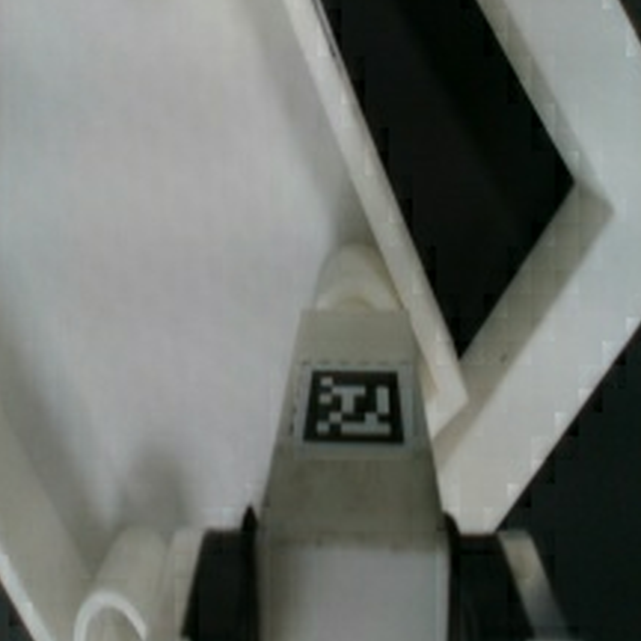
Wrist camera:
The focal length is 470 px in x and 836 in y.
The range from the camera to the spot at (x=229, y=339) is 18.2 centimeters.
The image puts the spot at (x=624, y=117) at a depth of 12.7 centimeters.
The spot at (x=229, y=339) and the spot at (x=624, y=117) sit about 13.5 centimeters from each other.
